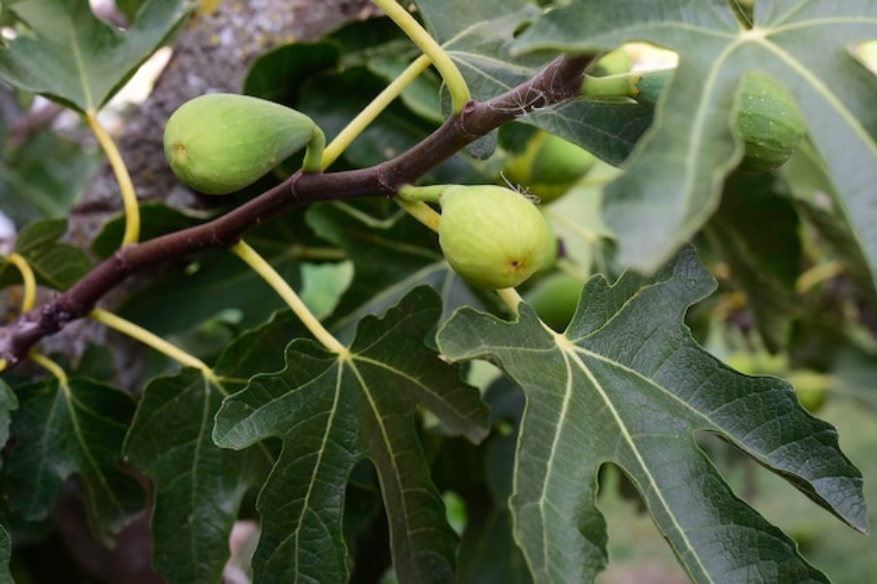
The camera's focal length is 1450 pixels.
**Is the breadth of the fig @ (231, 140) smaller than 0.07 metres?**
yes

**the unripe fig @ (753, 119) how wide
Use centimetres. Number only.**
2.9

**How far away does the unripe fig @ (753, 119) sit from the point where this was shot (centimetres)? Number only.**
44.1

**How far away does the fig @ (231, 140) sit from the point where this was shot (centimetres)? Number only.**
44.1

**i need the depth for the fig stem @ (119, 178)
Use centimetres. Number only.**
53.8

